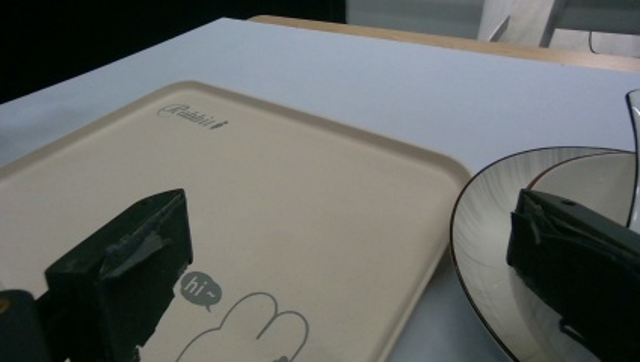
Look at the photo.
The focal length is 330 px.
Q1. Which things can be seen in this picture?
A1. There is a beige tray, some round dishware with a dark rim, a pale table and two dark gripper fingers.

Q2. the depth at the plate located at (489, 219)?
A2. 203 mm

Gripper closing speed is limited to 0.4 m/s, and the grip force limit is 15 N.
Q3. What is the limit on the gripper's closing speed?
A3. The gripper's closing speed is limited to 0.4 m/s.

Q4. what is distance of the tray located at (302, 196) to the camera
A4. 250 mm

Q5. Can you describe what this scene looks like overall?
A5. A beige tray with a line-drawn cartoon and some lettering on it lies on a pale tabletop, with round, dark-rimmed dishware to its right. The two dark, worn fingers of a gripper reach into the view from the left and right. The background beyond the table is partly dark.

